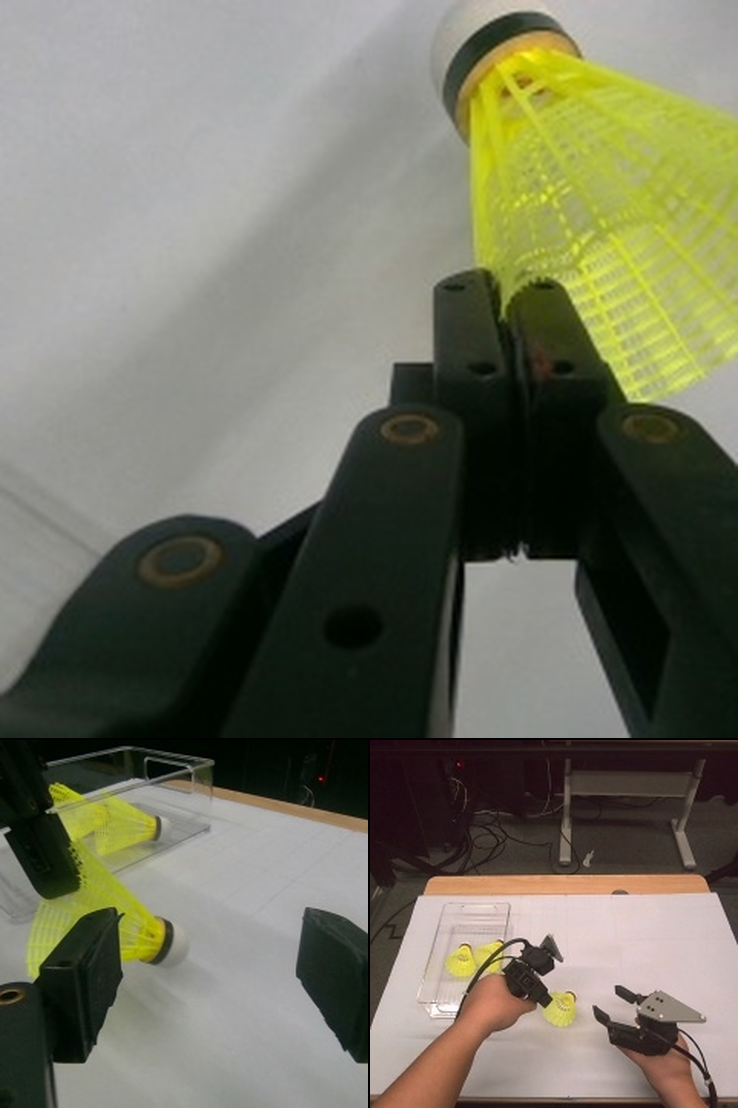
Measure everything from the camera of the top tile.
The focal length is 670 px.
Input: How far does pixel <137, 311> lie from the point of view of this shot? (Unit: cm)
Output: 16.1 cm
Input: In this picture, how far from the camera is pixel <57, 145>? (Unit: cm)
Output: 15.5 cm
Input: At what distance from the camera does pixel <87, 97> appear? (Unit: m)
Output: 0.154 m
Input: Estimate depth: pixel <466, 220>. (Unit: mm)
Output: 165 mm
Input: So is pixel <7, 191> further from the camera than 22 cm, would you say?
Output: no
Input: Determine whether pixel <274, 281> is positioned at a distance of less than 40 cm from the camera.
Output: yes
